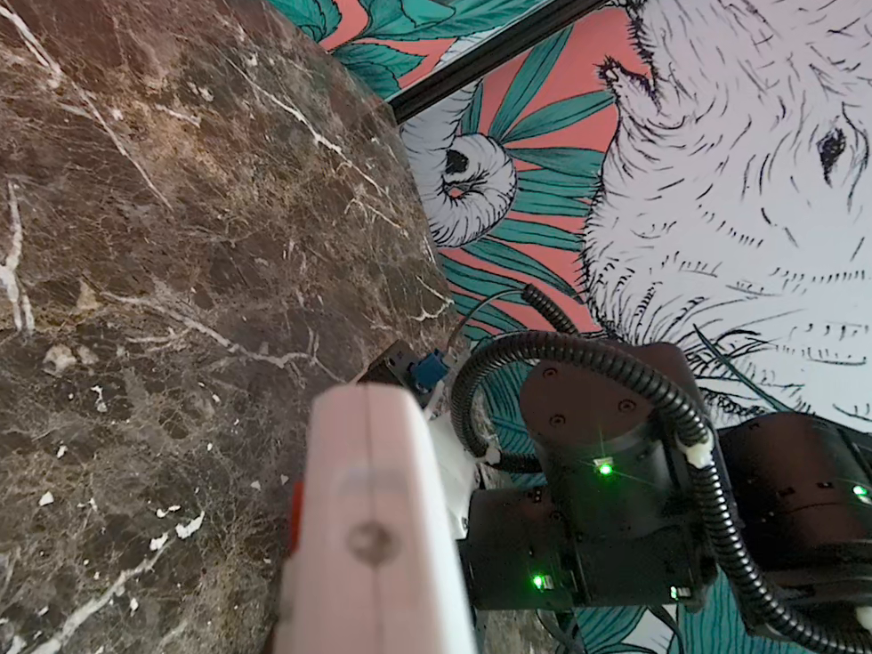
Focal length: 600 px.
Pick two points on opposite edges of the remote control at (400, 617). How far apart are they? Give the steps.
Actual size ≈ 2.0 cm
Endpoints: (280, 618), (468, 617)
Apparent size = √((468 − 280)² + (618 − 617)²) = 188 px
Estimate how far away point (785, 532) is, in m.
0.250
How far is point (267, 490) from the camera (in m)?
0.367
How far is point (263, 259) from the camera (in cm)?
45.6
